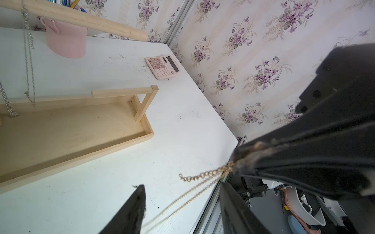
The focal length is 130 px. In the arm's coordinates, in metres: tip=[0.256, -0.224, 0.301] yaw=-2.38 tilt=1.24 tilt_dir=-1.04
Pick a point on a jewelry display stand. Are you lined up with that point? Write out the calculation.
Jewelry display stand: at (71, 129)
Spot straight below the gripper: (185, 190)
Error right in the image ≈ -0.137 m
Error up in the image ≈ 0.157 m
Image right, in the arm's axes = (cos(yaw), sin(yaw)) = (cos(-2.38), sin(-2.38)) = (-0.724, -0.690)
Image up, in the arm's axes = (-sin(yaw), cos(yaw)) = (0.690, -0.724)
Move = error right × image right + error up × image up = -0.137 × (-0.724, -0.690) + 0.157 × (0.690, -0.724) = (0.208, -0.019) m
Target = tip + move = (0.256, -0.224) + (0.208, -0.019) = (0.464, -0.243) m
Distance to move = √(0.208² + (-0.019)²) = 0.209 m
Lined up (within 0.02 m)? 0.209 ≥ 0.02, so no
